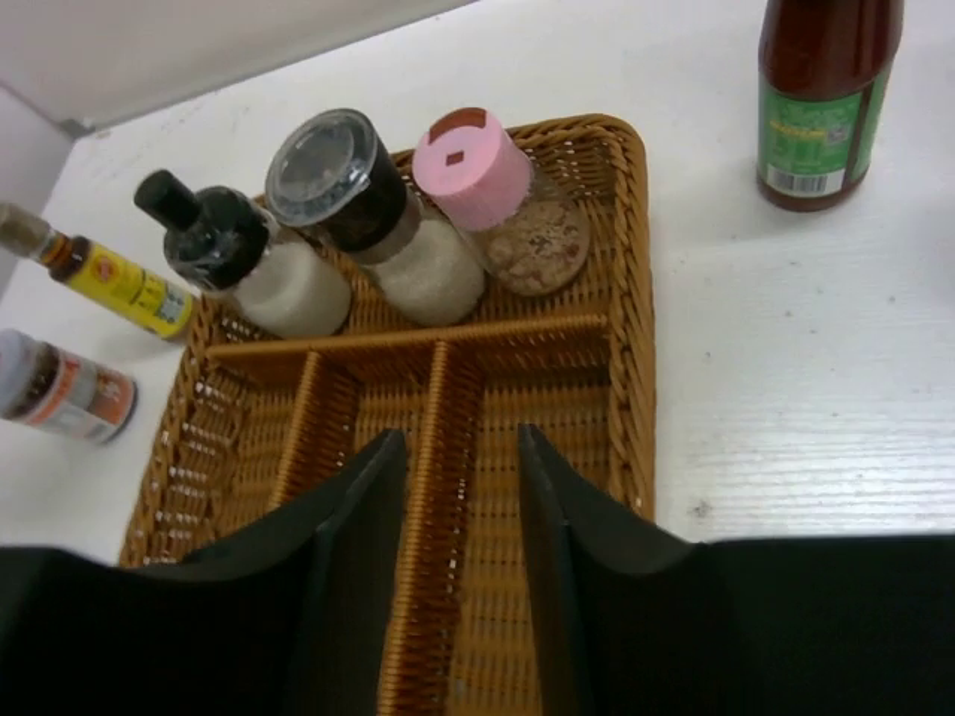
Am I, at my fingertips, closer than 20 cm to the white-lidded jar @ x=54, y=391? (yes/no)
No.
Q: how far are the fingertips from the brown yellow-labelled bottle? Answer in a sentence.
From the end effector fingertips to the brown yellow-labelled bottle it is 37.9 cm.
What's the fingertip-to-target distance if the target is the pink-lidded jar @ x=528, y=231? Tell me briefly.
Distance from the fingertips to the pink-lidded jar @ x=528, y=231: 17.3 cm.
